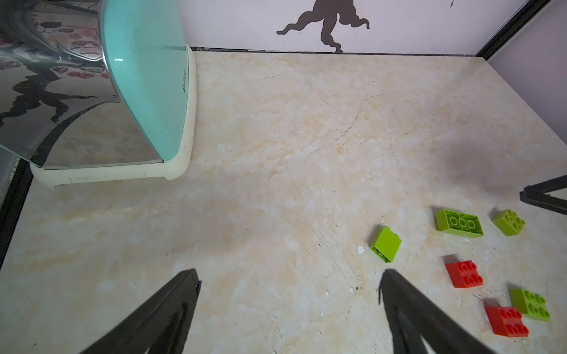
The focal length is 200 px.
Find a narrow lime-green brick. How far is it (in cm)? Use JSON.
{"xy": [387, 244], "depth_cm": 29.4}
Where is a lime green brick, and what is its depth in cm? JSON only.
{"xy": [459, 224], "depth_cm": 32.3}
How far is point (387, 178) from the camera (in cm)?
36.5
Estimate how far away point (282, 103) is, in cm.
40.8
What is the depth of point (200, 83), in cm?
39.8
